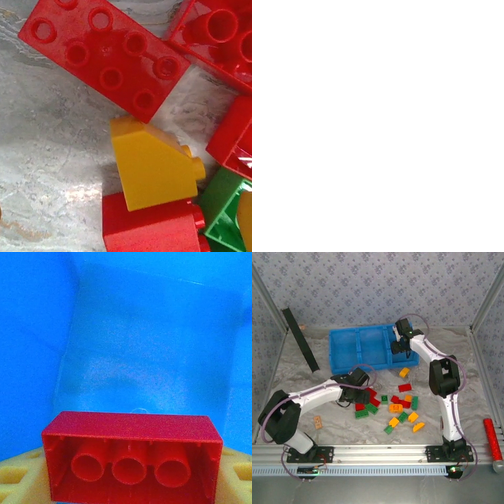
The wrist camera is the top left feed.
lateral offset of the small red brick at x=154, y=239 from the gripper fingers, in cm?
Right 1.5 centimeters

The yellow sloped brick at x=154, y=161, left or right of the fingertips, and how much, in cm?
Right 1.4 centimeters

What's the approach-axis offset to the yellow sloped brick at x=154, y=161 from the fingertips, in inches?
Roughly 0.6 inches

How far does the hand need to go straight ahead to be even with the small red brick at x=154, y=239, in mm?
Roughly 6 millimeters

